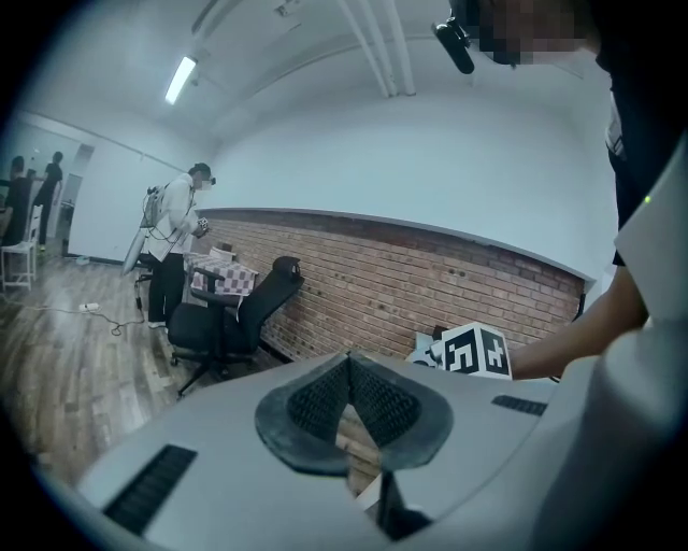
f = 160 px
- the spot at <211, 375> observed depth (feet): 3.0
- the spot at <314, 153> camera range (feet): 4.4
- farther from viewpoint the spot at <340, 242> vs the spot at <252, 313>: spot at <340, 242>
- camera depth of the spot at <449, 302> (feet): 3.1
- the spot at <256, 368> range from camera (feet): 3.9
- the spot at <324, 295> depth (feet): 4.3
